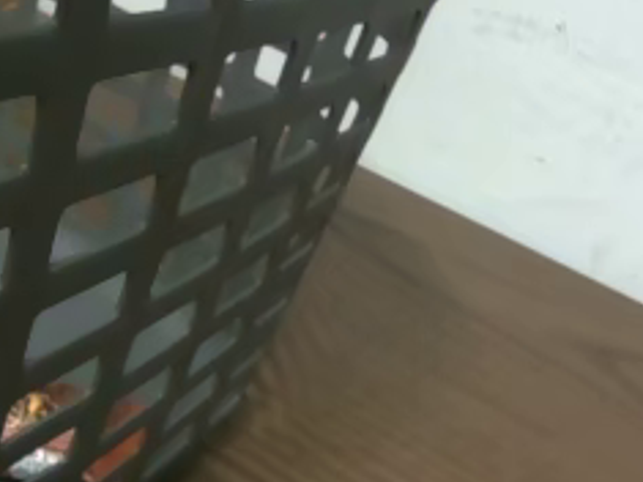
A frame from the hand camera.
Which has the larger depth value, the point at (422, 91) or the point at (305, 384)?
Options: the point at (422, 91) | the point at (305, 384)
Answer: the point at (422, 91)
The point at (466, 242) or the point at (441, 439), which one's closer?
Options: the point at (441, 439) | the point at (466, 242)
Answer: the point at (441, 439)
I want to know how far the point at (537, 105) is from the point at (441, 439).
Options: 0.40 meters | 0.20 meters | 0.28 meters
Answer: 0.28 meters
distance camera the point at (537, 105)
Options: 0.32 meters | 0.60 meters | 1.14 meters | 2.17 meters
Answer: 0.60 meters
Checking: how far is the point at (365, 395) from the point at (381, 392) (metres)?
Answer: 0.01 meters
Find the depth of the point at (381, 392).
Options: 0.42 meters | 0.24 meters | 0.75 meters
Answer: 0.42 meters
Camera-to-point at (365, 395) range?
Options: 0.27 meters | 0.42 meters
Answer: 0.42 meters
